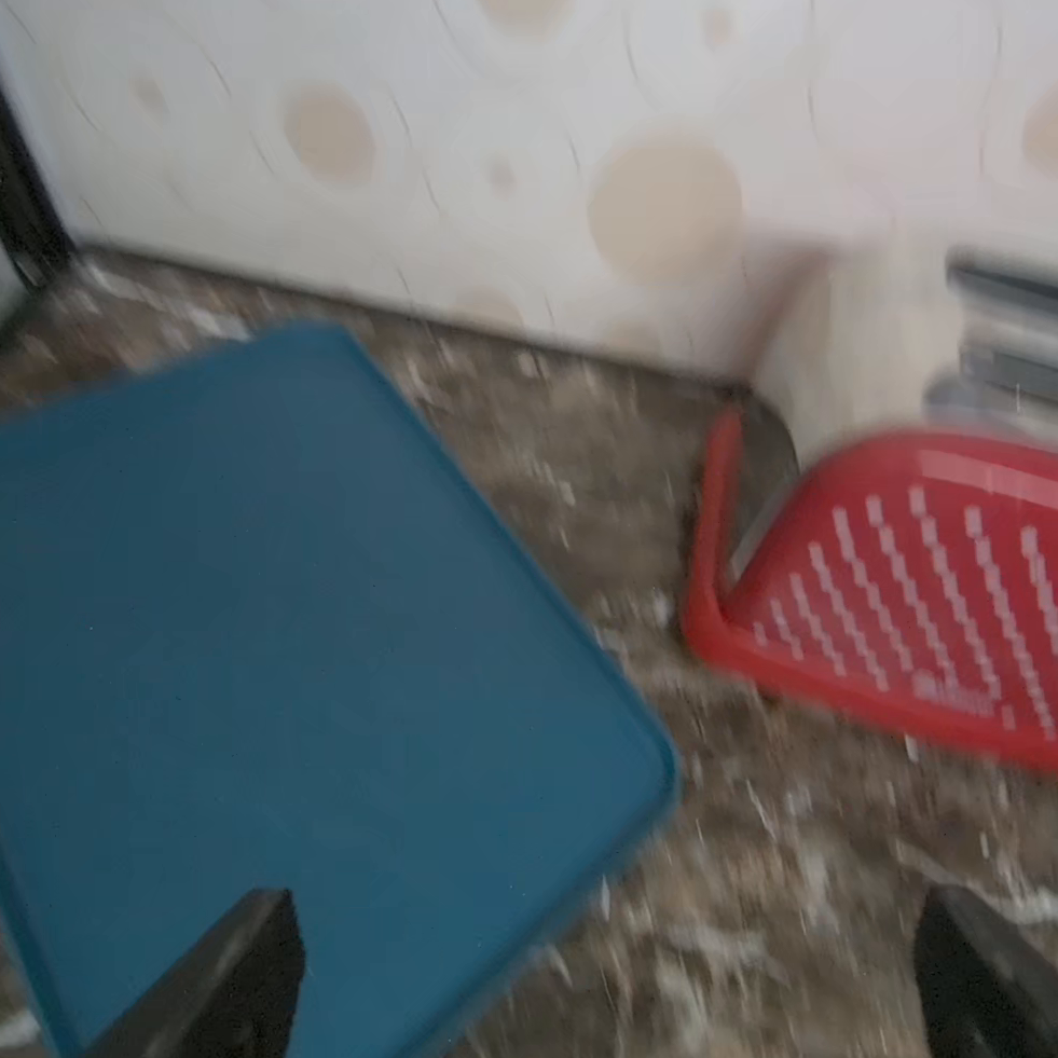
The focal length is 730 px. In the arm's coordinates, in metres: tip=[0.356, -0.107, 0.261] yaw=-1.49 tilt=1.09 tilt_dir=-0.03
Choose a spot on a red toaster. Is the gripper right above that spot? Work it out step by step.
Red toaster: at (1022, 601)
Going straight down, the gripper lands at: (472, 1016)
Offset right in the image ~ 0.226 m
Offset up in the image ~ 0.145 m
Image right, in the arm's axes = (cos(yaw), sin(yaw)) = (cos(-1.49), sin(-1.49)) = (0.081, -0.997)
Image up, in the arm's axes = (-sin(yaw), cos(yaw)) = (0.997, 0.081)
Move = offset right * image right + offset up * image up = 0.226 * (0.081, -0.997) + 0.145 * (0.997, 0.081) = (0.163, -0.214) m
New position = tip + move = (0.356, -0.107) + (0.163, -0.214) = (0.519, -0.321) m
Length of the move = sqrt(0.163**2 + (-0.214)**2) = 0.269 m
Lined up (within 0.02 m)? 0.269 >= 0.02, so no
